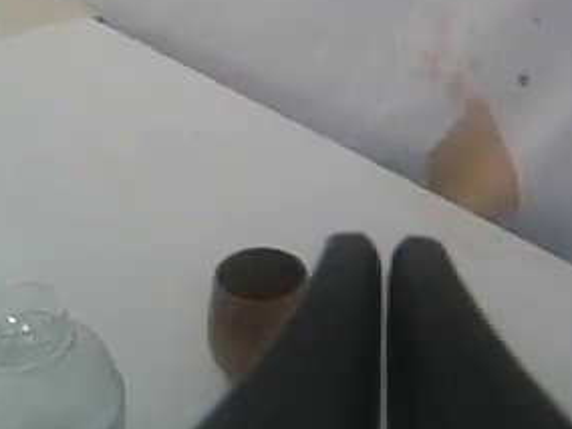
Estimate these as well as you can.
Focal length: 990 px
From where this photo was taken, how far away is the point at (27, 427)? Reply in plain English.
Answer:
By my estimate, the point at (27, 427) is 0.459 m from the camera.
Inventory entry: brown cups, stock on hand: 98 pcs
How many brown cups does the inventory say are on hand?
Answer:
The inventory lists 98 pcs of brown cups on hand.
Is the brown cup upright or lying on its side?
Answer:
Upright
How far back from the lens is the spot at (524, 79)? Reply in plain English.
Answer:
The estimated depth of the spot at (524, 79) from the camera is 0.865 m.
distance from camera to the spot at (127, 129)? Reply in plain English.
Answer:
The camera sees the spot at (127, 129) at a depth of 1.058 m.
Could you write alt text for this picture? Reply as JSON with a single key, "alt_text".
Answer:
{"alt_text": "A brown cup and a clear, rounded glass vessel on a white table, with dark gripper fingers in the foreground and a scuffed pale wall behind."}
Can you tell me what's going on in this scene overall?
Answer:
Two dark gripper fingers reach over a white tabletop, close to a brown cup. A clear, rounded glass vessel stands at the lower left, partly out of frame. Behind the table is a pale wall with a tan patch and some reddish marks.
